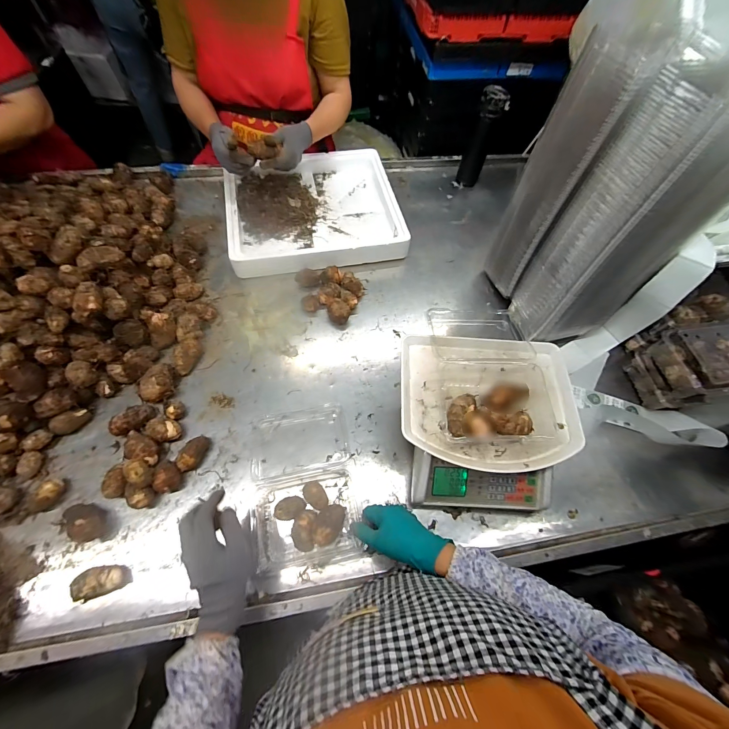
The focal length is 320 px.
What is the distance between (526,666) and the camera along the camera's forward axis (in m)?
0.214

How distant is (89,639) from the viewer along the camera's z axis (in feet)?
1.468

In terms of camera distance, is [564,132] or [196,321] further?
[196,321]

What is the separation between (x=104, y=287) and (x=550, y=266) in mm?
877

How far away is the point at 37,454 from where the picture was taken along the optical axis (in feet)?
1.875

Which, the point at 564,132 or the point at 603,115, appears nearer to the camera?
the point at 603,115

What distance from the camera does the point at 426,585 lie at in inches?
13.18

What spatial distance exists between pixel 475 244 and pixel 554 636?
864 millimetres

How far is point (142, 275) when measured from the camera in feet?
2.306

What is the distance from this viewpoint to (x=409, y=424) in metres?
0.515

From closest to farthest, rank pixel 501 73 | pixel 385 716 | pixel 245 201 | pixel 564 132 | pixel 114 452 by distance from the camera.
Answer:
pixel 385 716
pixel 564 132
pixel 114 452
pixel 245 201
pixel 501 73

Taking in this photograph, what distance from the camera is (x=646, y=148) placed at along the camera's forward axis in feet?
1.371

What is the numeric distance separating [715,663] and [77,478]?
119.7cm

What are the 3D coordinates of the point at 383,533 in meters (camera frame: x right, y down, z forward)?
(0.028, 0.251, 0.468)

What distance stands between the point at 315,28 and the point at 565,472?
1104 mm

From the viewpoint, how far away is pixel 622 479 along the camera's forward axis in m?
0.623

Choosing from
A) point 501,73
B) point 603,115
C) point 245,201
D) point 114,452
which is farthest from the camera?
point 501,73

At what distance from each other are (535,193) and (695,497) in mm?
690

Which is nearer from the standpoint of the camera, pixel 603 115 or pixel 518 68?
pixel 603 115

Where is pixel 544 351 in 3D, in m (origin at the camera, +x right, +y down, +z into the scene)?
(0.338, -0.024, 0.593)

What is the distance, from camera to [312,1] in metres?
0.698

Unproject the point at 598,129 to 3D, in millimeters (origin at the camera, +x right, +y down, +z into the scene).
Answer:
(352, -354, 475)

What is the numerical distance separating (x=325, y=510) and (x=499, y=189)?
1.090 meters
